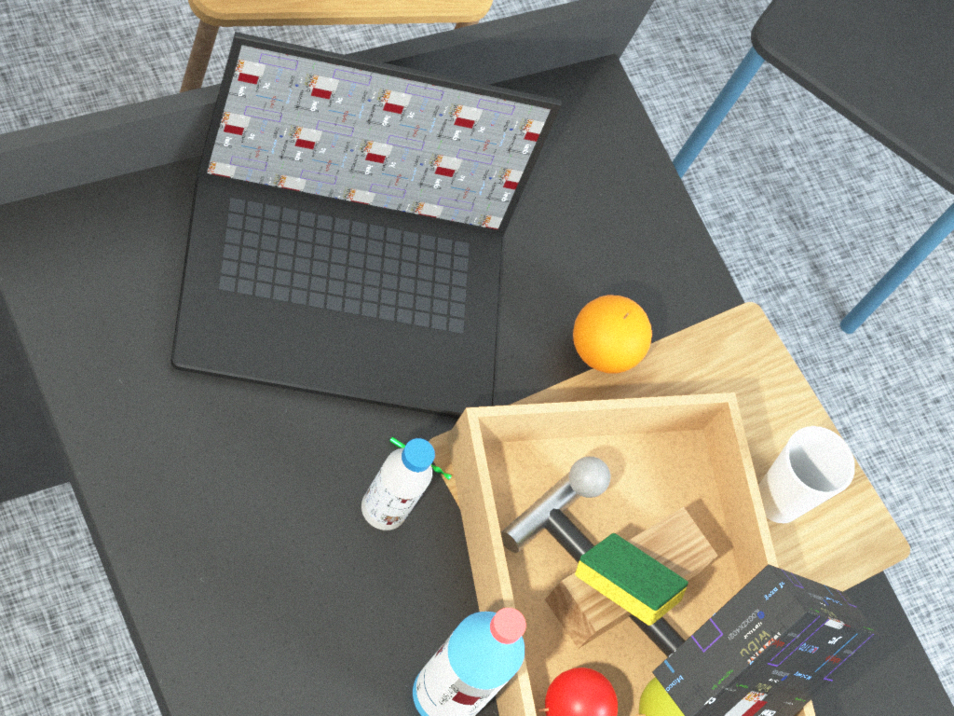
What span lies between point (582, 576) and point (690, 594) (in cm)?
15.6

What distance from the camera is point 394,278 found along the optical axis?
89.28 inches

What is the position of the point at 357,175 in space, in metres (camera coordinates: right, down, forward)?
(-0.127, -0.193, 2.255)

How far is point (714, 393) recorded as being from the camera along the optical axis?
2.242m

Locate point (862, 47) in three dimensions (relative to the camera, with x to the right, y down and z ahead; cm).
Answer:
(57.6, -46.4, 318.1)

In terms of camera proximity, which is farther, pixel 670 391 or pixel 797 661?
pixel 670 391

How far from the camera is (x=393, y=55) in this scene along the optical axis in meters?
2.276

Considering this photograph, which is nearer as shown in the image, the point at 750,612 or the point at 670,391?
the point at 750,612

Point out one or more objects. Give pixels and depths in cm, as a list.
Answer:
- laptop [353, 227]: 228.1 cm
- bottle [471, 665]: 194.1 cm

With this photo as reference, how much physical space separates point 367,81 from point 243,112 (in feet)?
0.445

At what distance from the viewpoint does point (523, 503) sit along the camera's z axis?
220.5cm

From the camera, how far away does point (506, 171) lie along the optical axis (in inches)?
88.58

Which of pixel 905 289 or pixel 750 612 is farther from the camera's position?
pixel 905 289

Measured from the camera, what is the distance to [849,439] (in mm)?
3427

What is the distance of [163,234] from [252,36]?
0.248 metres

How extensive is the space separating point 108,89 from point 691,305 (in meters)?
1.306

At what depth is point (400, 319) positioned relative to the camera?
2248 millimetres

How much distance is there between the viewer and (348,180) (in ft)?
7.416
